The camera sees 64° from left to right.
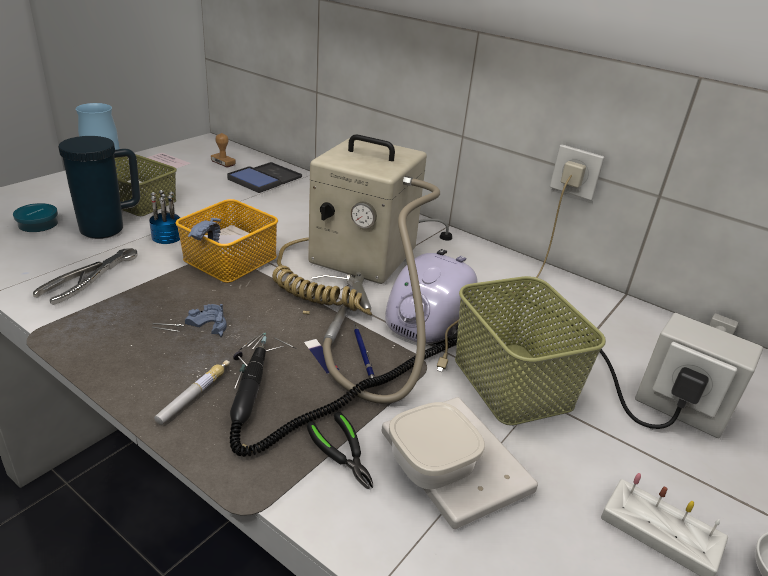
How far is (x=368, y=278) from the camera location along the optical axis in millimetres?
1129

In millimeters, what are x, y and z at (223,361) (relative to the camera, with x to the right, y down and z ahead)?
(-235, 108, 910)

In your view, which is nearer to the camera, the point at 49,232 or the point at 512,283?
the point at 512,283

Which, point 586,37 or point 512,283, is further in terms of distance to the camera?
point 586,37

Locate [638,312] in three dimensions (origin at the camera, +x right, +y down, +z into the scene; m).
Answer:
(0.460, 0.044, 1.121)

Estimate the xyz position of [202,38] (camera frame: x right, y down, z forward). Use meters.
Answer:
(-0.475, -0.653, 1.623)

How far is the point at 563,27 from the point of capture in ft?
3.487

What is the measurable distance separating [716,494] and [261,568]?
106.2 cm

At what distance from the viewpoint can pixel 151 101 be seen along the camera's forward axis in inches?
73.45

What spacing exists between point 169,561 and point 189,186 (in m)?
0.878

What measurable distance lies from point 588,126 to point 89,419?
1.454 m

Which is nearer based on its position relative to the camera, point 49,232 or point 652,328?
point 652,328

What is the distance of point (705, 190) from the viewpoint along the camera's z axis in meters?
1.018

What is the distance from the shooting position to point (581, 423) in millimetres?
863

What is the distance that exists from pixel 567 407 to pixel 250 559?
37.94 inches

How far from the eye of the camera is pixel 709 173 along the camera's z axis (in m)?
1.005

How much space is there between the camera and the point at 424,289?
980 mm

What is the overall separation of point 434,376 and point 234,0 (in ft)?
3.577

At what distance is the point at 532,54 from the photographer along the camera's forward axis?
1105mm

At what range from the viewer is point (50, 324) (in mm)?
950

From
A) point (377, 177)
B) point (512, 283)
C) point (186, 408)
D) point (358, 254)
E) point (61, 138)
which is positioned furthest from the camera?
point (61, 138)

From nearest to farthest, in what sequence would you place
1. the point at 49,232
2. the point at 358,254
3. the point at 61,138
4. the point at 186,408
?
the point at 186,408 → the point at 358,254 → the point at 49,232 → the point at 61,138

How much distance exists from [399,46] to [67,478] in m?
1.366
